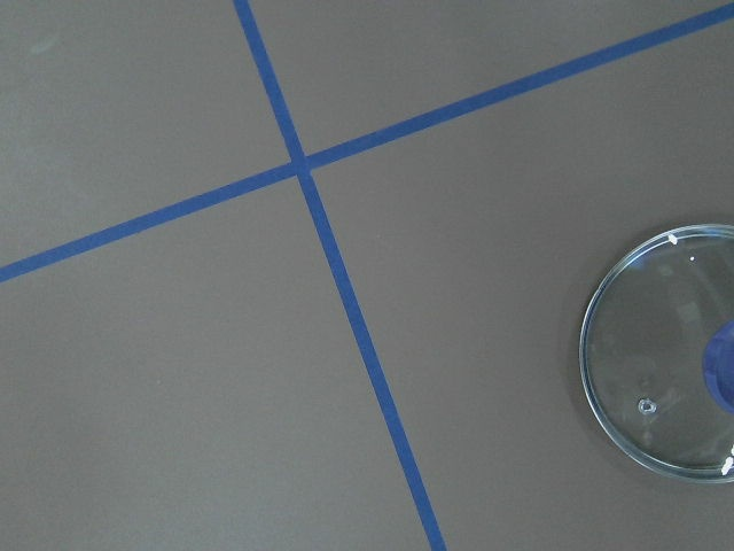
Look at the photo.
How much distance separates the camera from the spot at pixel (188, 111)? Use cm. about 37.3 centimeters
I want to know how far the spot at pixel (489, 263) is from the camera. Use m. about 0.370 meters
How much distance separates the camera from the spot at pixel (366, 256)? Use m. about 0.372 meters
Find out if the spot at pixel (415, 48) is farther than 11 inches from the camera yes
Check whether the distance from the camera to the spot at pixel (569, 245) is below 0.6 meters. yes
